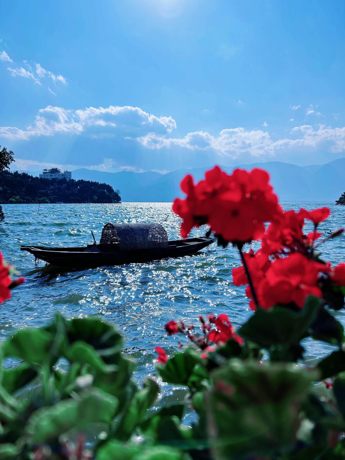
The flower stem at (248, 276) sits 38.1 centimetres from the camera.
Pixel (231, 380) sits 32.2 centimetres from the camera.
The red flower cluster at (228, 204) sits 36.2 centimetres from the camera.
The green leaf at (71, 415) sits 32.0 centimetres from the camera.
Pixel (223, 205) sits 36.3 centimetres from the camera.
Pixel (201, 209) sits 36.6 centimetres from the camera.
